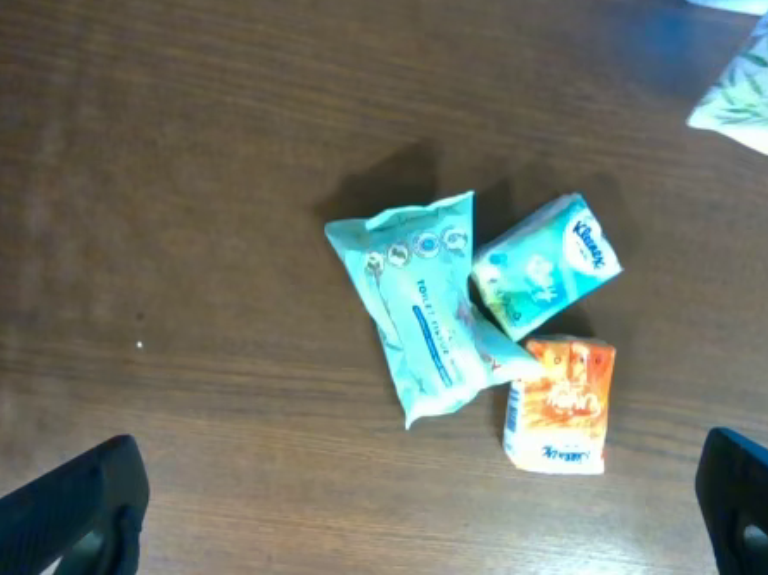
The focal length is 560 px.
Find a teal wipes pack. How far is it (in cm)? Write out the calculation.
Pixel: (402, 249)
Endpoints: (397, 209), (471, 397)
Span in pixels = sqrt((471 - 397)^2 + (397 - 209)^2) = 202 px
Real span: about 10.7 cm
Distance = focal length * real span / span in pixels = 560 * 10.7 / 202 = 29.7 cm
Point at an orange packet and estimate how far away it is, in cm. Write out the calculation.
Pixel: (556, 422)
Endpoints: (552, 471), (565, 339)
Span in pixels = sqrt((565 - 552)^2 + (471 - 339)^2) = 133 px
Real span: about 7.7 cm
Distance = focal length * real span / span in pixels = 560 * 7.7 / 133 = 32.4 cm
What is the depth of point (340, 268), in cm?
32.2
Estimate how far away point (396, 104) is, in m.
0.32
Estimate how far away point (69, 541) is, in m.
0.08
